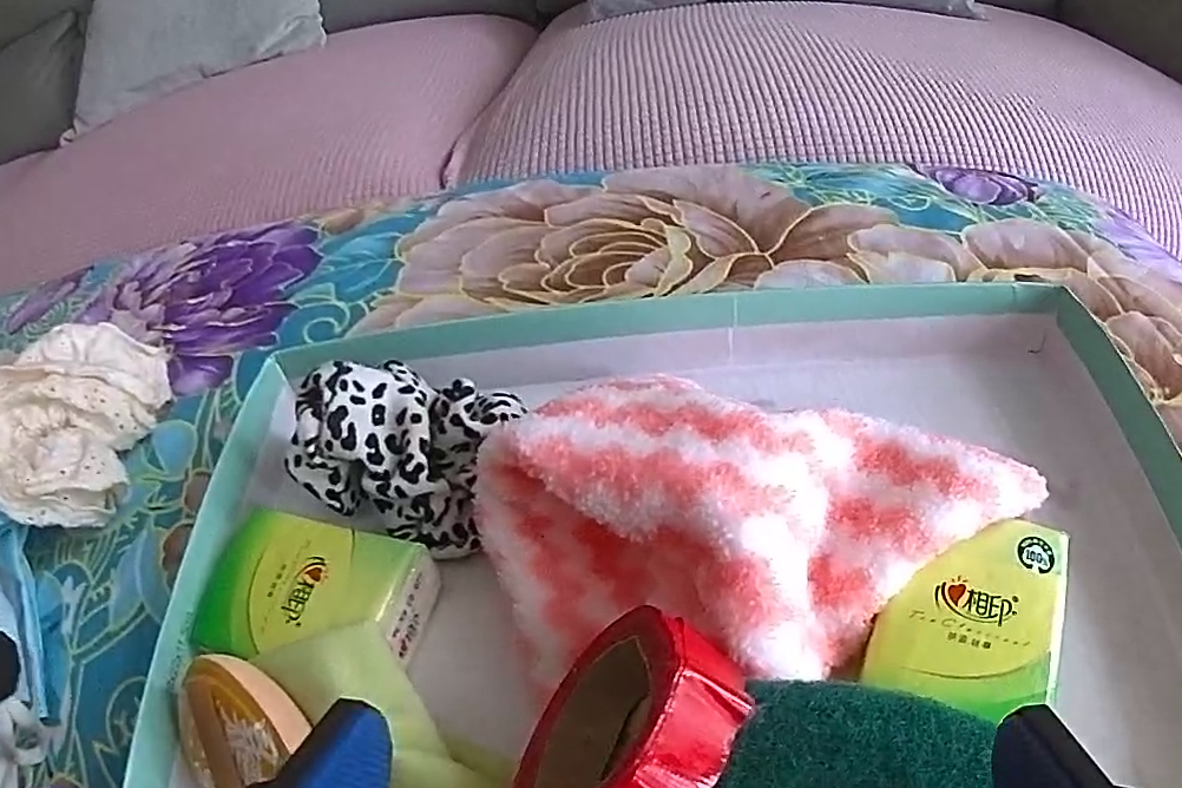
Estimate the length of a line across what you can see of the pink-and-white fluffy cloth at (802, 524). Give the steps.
Real size ≈ 13.7 cm
Edges: (481, 536), (1021, 517)
Apparent size = √((1021 − 481)² + (536 − 517)²) = 540 px
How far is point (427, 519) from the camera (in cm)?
19.6
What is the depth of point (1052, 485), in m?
0.210
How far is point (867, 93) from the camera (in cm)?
44.2
